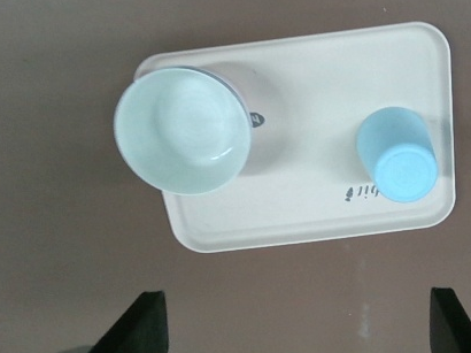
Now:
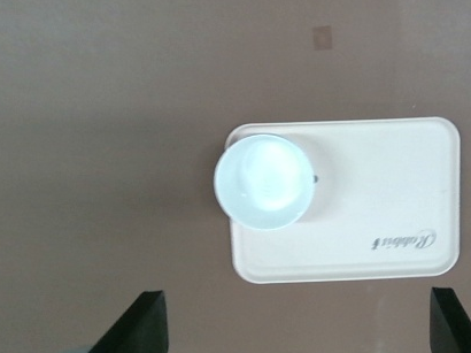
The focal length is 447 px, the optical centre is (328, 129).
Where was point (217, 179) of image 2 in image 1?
[120, 138]
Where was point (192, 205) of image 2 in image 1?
[108, 166]
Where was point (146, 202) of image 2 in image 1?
[49, 168]
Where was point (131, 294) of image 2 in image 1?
[57, 276]
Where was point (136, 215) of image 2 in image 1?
[40, 184]
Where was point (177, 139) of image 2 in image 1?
[70, 84]
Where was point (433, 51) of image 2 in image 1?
out of view
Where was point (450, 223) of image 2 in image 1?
[444, 161]
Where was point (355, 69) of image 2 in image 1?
out of view
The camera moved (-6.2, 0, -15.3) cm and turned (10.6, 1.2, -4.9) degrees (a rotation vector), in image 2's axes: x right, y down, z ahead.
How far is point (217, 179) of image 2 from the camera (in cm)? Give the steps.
Match in image 1: (120, 138)
Lens distortion: small
With the camera's turn undone = (120, 138) rotated by (-10.6, -1.2, 4.9) degrees = (101, 203)
Disparity in x = 101 - 217 = -116 px
Pixels from centre = 101 - 328 = -227 px
Depth = (focal length * move right - pixels from centre * move ahead) / disparity = (447 * (-6.2) - (-227) * (-15.3)) / (-116) = (-2771.4 - 3473.1) / (-116) = -6244.5 / (-116) = 53.8 cm
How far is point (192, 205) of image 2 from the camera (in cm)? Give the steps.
Match in image 1: (108, 166)
Lens distortion: small
With the camera's turn undone = (108, 166) rotated by (-10.6, -1.2, 4.9) degrees = (83, 232)
Disparity in x = 83 - 192 = -109 px
Pixels from centre = 83 - 328 = -245 px
Depth = (focal length * move right - pixels from centre * move ahead) / disparity = (447 * (-6.2) - (-245) * (-15.3)) / (-109) = (-2771.4 - 3748.5) / (-109) = -6519.9 / (-109) = 59.8 cm
